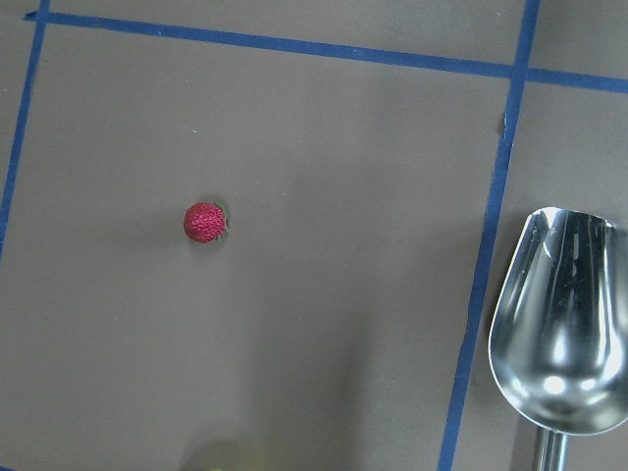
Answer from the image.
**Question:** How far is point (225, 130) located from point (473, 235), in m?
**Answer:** 0.209 metres.

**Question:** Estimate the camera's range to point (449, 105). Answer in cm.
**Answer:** 33.9 centimetres.

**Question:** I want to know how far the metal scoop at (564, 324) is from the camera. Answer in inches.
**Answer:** 11.9 inches.

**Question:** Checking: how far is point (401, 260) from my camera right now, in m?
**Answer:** 0.342 metres.

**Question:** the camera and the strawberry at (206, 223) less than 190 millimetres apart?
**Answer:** No.

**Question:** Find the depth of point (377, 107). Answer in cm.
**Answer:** 34.7 centimetres.

